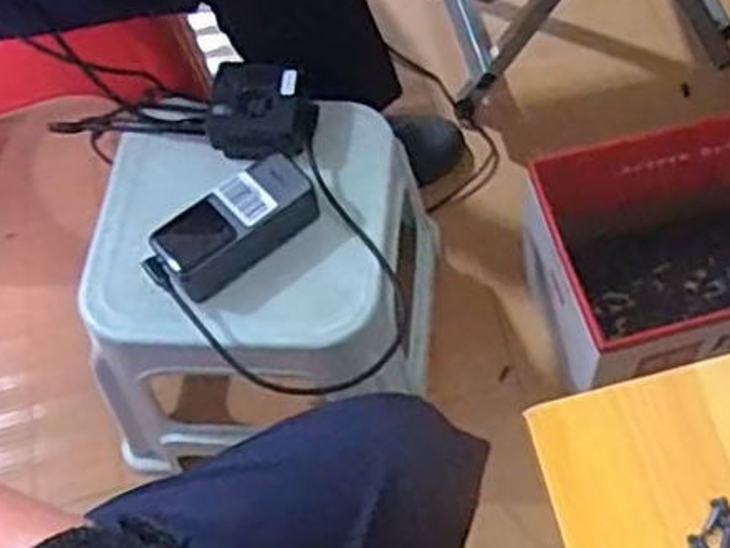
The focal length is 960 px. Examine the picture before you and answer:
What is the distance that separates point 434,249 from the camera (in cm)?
109.2

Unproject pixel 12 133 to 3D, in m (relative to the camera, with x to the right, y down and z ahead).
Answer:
(-0.435, -0.179, 1.268)

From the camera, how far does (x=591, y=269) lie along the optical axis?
1.08 metres

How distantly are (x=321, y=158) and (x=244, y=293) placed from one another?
0.490ft

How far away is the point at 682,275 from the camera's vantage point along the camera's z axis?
1.07 metres

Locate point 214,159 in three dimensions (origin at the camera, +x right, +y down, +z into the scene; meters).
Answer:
(-0.134, -0.104, 0.894)

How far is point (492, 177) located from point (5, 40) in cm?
55.2

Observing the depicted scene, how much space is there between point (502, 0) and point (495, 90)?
0.604 feet

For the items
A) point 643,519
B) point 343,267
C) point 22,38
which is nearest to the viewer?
point 643,519

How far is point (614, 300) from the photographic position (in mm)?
1067

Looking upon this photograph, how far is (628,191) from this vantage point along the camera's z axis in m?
0.99

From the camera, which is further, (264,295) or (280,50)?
(280,50)

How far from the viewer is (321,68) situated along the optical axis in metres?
0.97

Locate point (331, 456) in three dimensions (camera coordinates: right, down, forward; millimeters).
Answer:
(-16, 95, 522)

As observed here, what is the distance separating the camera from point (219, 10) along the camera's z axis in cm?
92.1

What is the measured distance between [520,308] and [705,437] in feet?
1.96

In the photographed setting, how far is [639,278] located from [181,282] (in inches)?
20.48

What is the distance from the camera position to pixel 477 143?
119.8 cm

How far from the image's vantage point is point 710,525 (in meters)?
0.47

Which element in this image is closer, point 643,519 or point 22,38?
point 643,519

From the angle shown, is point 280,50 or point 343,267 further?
point 280,50

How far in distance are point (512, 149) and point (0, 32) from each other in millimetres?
596

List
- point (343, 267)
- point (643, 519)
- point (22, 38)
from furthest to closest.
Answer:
point (22, 38) → point (343, 267) → point (643, 519)
